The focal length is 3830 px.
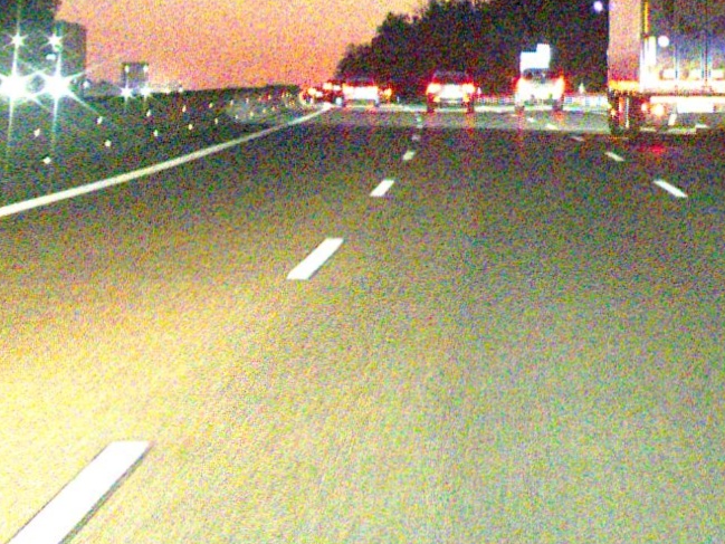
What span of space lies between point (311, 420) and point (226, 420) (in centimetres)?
33

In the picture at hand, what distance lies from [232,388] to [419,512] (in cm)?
425

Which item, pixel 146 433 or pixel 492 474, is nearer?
pixel 492 474

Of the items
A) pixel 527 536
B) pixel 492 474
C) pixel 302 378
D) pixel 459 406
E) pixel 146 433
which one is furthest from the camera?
pixel 302 378

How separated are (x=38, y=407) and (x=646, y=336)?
14.9 ft

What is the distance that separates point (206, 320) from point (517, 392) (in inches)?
170

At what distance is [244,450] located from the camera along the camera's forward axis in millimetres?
13997

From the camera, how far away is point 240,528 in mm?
11830

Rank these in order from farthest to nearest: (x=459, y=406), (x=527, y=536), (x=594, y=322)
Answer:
(x=594, y=322) > (x=459, y=406) > (x=527, y=536)

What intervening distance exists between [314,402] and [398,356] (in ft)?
7.17

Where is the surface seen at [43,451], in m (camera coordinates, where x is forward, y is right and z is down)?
(13.98, -1.15, 0.64)

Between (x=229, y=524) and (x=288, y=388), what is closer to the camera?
(x=229, y=524)

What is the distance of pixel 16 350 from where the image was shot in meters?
18.5

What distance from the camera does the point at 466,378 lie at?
16957mm

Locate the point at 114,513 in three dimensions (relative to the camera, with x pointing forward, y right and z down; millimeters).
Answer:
(12093, -775, 750)

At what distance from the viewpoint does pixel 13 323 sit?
20.1 m

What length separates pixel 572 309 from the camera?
840 inches

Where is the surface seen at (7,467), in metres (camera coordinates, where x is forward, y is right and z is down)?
(13.48, -1.23, 0.67)

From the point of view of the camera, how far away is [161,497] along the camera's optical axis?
12.6m

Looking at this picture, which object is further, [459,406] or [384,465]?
[459,406]

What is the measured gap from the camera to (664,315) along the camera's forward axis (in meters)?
20.5

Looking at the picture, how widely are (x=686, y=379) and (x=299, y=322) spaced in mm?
3795

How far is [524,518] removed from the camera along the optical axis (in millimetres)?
11911
